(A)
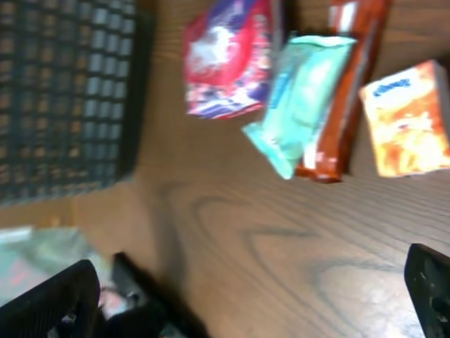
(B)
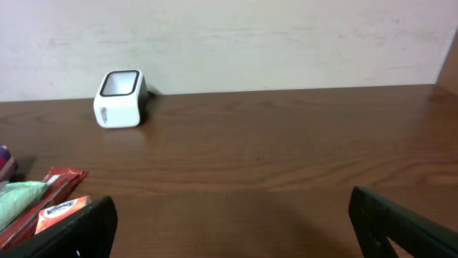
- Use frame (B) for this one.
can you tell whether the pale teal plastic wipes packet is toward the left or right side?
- Left.
